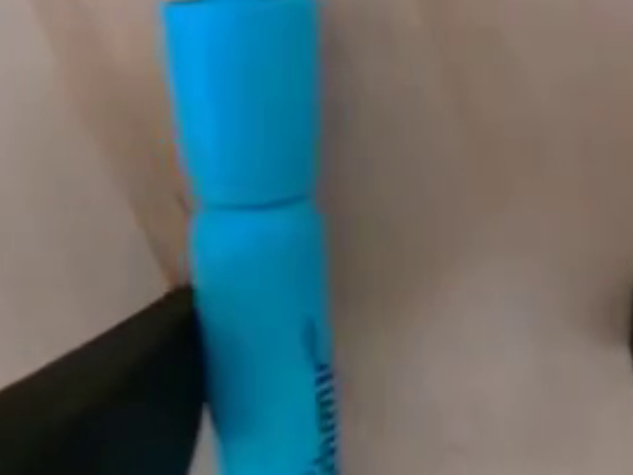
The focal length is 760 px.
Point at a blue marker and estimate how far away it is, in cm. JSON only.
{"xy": [241, 31], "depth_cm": 8.2}
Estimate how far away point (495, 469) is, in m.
0.12
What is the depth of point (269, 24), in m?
0.08
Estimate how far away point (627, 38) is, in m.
0.10
